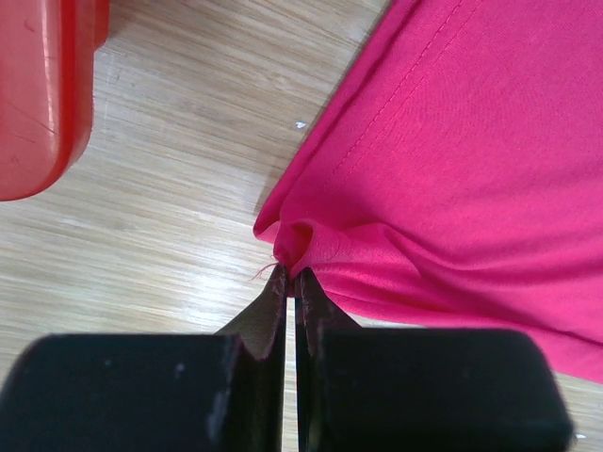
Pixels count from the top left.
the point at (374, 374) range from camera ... 3.2 centimeters
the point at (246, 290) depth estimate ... 21.1 centimeters
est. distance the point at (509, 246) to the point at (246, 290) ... 14.7 centimeters
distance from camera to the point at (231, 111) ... 14.9 centimeters
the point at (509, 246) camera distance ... 20.0 centimeters
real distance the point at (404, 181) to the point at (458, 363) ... 14.9 centimeters
